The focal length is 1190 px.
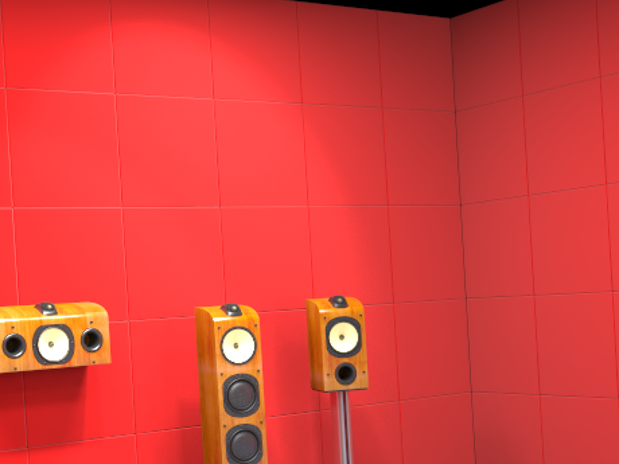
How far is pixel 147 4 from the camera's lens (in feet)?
17.7

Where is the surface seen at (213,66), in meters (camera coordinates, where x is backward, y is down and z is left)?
(-5.58, -0.76, 0.45)

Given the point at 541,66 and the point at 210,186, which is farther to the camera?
the point at 541,66

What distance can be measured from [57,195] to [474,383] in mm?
2511

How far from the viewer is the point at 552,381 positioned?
588 centimetres

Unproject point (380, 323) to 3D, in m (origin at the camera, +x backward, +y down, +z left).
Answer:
(-6.03, 0.46, -0.36)

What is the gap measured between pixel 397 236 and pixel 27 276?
6.60 ft

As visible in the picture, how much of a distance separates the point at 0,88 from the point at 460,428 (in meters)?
2.96

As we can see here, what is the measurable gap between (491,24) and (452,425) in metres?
2.09

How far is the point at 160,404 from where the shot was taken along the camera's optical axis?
5278 mm

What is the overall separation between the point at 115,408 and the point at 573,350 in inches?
87.4

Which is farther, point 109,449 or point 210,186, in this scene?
point 210,186

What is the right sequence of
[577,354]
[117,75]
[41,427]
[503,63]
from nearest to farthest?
[41,427] → [117,75] → [577,354] → [503,63]

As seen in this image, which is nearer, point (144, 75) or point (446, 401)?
point (144, 75)

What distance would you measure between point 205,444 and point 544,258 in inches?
78.2

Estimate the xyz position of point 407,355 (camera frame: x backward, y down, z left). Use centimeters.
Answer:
(-611, 64, -50)

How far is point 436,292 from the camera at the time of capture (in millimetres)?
6261

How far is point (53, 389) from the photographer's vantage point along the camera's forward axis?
16.4 ft

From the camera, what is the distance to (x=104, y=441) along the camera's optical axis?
5107 millimetres

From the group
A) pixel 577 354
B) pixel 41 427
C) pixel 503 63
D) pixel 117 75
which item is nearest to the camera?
pixel 41 427

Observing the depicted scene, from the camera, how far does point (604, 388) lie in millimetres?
5603

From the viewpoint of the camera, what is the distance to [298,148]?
5822mm

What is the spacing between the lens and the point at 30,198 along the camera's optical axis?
197 inches
